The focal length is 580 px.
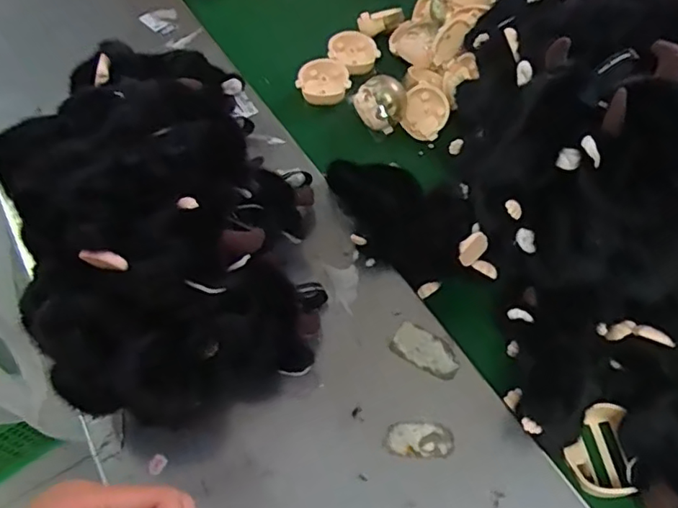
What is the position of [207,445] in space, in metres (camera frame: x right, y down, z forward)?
(-0.084, 0.121, 0.366)

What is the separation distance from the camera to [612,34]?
393 mm

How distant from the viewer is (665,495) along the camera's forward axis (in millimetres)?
334

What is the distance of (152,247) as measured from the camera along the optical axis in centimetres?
32.2

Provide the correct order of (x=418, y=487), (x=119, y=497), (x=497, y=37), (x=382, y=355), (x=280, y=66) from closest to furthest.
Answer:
(x=119, y=497)
(x=418, y=487)
(x=382, y=355)
(x=497, y=37)
(x=280, y=66)

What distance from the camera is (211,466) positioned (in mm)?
359

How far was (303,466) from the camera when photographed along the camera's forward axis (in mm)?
359

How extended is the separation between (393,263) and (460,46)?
0.244m

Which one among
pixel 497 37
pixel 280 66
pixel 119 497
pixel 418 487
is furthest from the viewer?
pixel 280 66

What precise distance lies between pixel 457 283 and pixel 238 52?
483 mm

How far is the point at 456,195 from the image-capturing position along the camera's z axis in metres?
0.442

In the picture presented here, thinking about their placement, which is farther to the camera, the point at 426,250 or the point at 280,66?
the point at 280,66

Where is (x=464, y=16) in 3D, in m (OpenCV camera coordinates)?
(0.120, -0.227, 0.551)

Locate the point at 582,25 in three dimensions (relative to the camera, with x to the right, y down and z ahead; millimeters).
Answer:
(171, -161, 403)

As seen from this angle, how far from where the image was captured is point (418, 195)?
1.427 feet

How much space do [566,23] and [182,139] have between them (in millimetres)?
280

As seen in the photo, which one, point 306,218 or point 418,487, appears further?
point 306,218

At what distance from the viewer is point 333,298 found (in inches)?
16.31

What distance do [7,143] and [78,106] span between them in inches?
1.91

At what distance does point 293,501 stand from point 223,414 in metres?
0.072

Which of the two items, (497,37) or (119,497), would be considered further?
(497,37)

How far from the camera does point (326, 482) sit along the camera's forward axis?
353 mm

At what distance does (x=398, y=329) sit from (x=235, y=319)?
0.390ft
